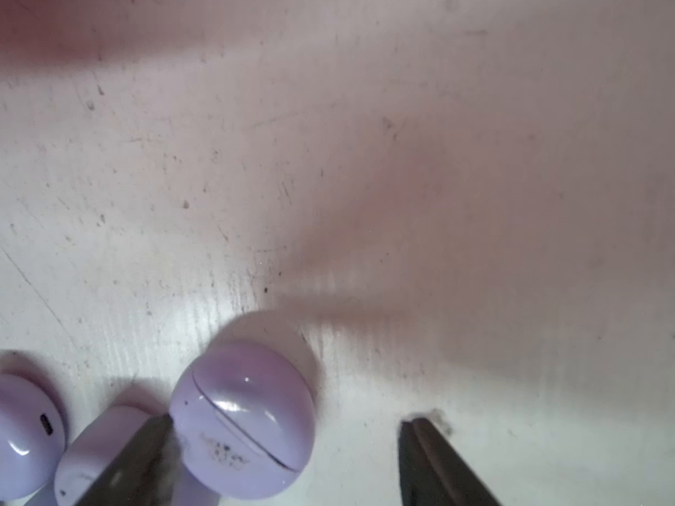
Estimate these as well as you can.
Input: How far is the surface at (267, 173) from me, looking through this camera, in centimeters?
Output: The surface at (267, 173) sits about 11.7 cm away.
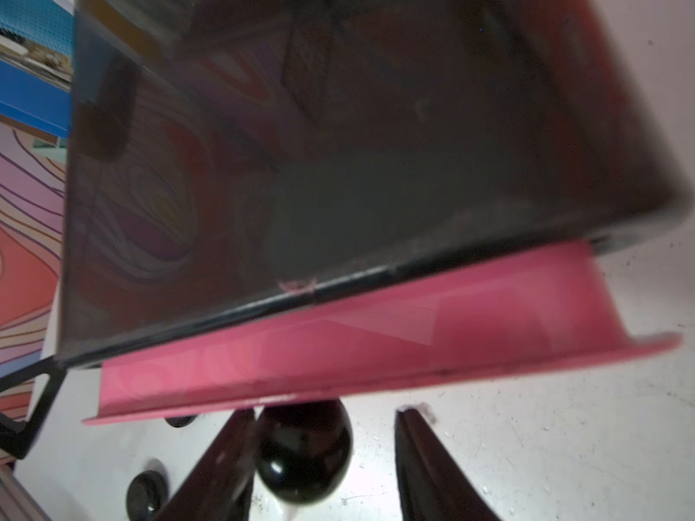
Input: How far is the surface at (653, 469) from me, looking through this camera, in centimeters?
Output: The surface at (653, 469) sits about 17.4 cm away.
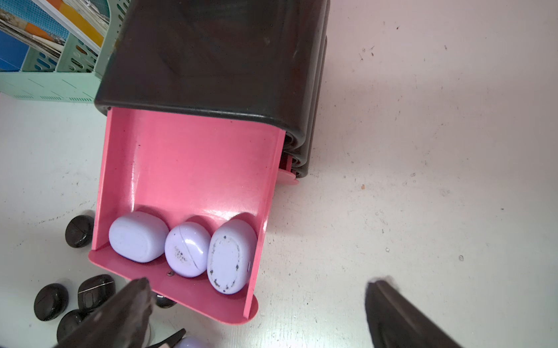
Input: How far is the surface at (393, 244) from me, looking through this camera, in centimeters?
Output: The surface at (393, 244) sits about 29.8 cm away.
